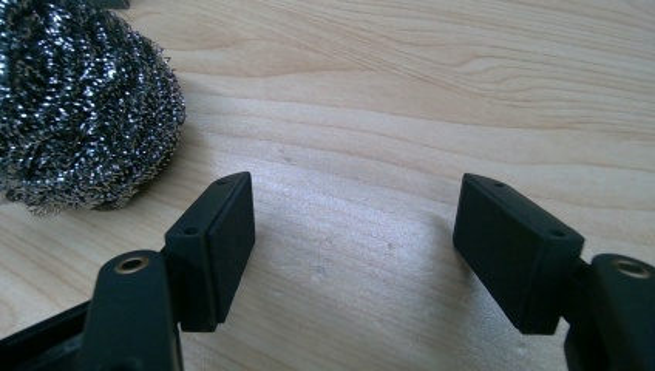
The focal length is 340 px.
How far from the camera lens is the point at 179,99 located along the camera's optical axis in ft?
0.353

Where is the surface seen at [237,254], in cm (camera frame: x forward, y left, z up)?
(7.9, 2.1, -1.6)

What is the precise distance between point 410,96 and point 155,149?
0.096 m

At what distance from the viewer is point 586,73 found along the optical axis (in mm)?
144

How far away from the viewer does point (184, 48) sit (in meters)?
0.149

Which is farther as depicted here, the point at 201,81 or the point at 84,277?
the point at 201,81

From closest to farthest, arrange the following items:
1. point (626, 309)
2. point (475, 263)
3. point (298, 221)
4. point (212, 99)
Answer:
point (626, 309), point (475, 263), point (298, 221), point (212, 99)

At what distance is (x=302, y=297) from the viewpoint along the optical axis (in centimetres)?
9.9

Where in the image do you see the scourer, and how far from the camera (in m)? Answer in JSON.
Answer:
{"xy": [78, 108], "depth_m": 0.080}

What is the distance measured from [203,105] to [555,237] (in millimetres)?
123

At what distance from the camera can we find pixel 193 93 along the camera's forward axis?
0.136 metres

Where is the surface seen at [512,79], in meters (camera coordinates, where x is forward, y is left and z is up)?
(0.142, -0.079, 0.045)

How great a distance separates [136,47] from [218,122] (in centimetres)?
4.1

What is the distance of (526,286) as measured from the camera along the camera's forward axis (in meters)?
0.067

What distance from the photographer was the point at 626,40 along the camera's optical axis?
15.4cm

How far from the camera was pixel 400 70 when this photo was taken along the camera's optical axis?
14.3cm

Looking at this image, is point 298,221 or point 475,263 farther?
point 298,221
